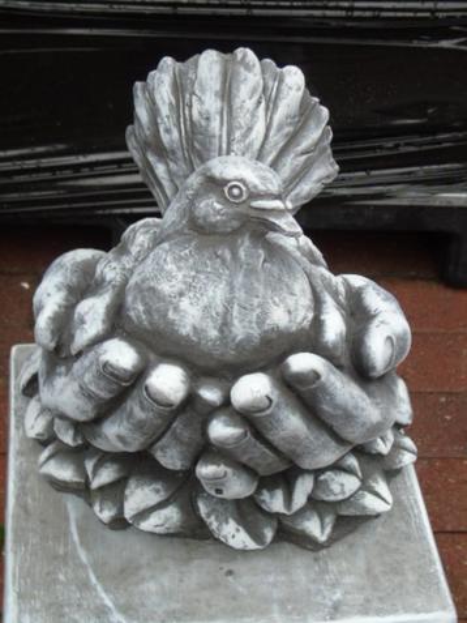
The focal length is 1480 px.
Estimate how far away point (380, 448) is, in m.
1.095
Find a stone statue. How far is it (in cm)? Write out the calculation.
Position in the image: (221, 331)
Edges: (213, 52), (225, 542)
Span in the image = √((225 − 213)² + (542 − 52)²) = 490 px
True span ≈ 34.0 cm
Distance from the camera = focal length × true span / span in the image = 1480 × 34.0 / 490 = 102.7 cm
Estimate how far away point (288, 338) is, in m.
1.012
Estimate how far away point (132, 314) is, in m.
1.019
